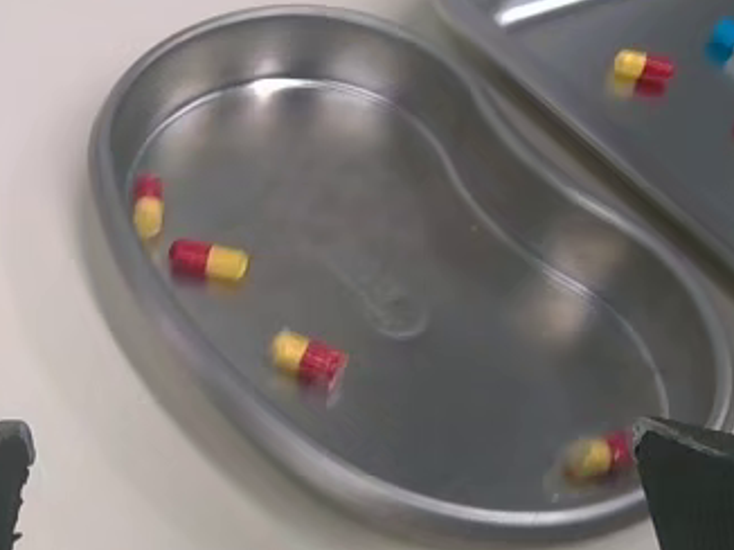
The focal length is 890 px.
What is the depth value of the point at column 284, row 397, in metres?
Approx. 0.199 metres

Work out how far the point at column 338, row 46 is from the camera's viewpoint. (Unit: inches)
Approx. 10.8 inches

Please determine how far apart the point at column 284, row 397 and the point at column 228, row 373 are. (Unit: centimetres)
Approx. 2.4 centimetres

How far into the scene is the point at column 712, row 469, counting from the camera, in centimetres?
Approx. 8.8 centimetres

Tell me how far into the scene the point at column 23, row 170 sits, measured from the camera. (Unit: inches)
Approx. 9.2 inches

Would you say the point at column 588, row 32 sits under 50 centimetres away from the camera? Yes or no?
Yes

